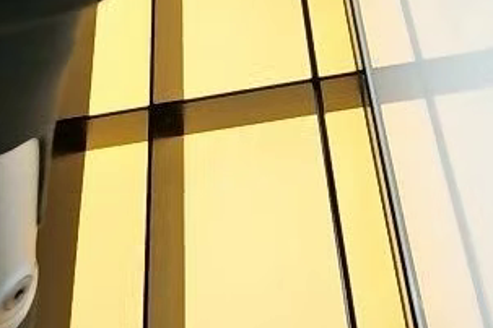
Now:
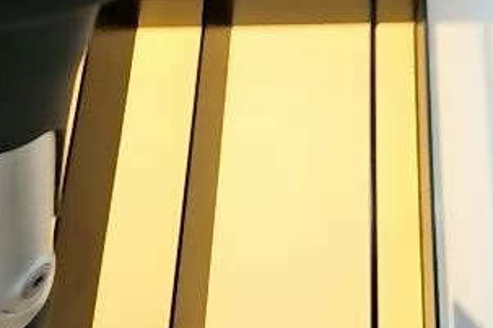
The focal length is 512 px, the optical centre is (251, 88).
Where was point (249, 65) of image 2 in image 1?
[205, 171]
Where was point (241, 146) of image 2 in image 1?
[207, 259]
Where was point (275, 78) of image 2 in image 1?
[233, 181]
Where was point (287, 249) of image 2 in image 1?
out of view
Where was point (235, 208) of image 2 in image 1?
out of view
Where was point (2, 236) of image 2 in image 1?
on the gripper
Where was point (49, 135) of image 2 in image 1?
on the gripper
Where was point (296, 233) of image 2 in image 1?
out of view
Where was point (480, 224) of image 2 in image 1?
[456, 314]
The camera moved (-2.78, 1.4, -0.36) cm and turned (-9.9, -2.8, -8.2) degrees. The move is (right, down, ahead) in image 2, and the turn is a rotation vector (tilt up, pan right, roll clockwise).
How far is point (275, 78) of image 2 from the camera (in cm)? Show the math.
Same point in image 1: (233, 181)
Lens distortion: small
Without the rotation = (233, 181) rotated by (9.9, 2.8, 8.2) degrees = (251, 90)
Parallax in x = 251 - 275 = -24 px
Pixels from centre = 251 - 251 = 0 px
Depth = (focal length × move right - pixels from centre × move ahead) / parallax = (512 × (-2.78) - 0 × (-0.36)) / (-24) = (-1423.36 - 0) / (-24) = -1423.36 / (-24) = 59.3 cm
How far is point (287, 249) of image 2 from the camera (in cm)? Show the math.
Same point in image 1: out of view, so can't triangulate
Depth ≈ 54.0 cm
